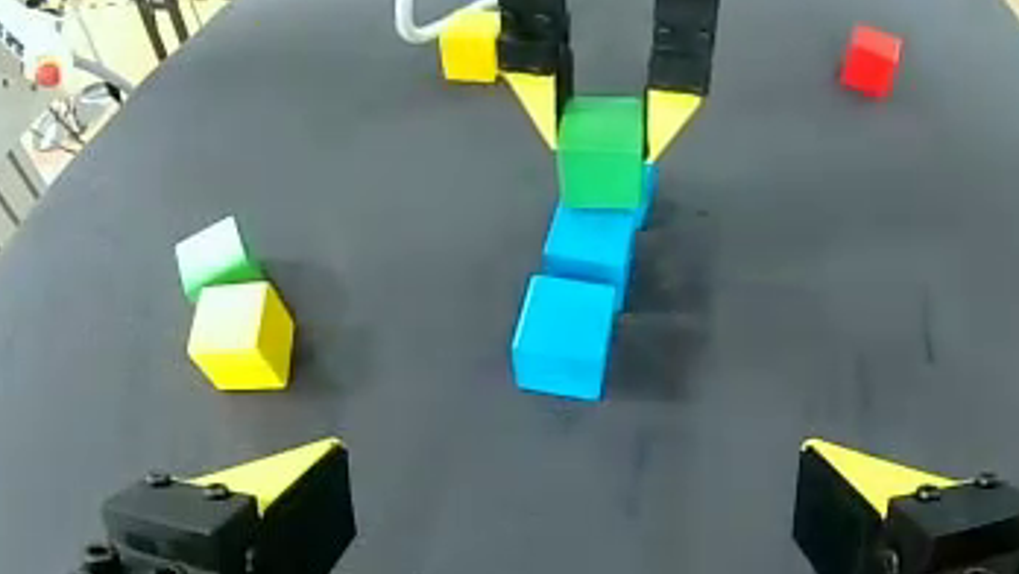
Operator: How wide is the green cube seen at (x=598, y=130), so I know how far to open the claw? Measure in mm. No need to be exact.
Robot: About 29 millimetres across.
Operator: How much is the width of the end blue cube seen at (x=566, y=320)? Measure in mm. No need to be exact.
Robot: I'd say 30 millimetres.
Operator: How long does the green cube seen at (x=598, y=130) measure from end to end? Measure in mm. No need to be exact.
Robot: 42 millimetres end to end.
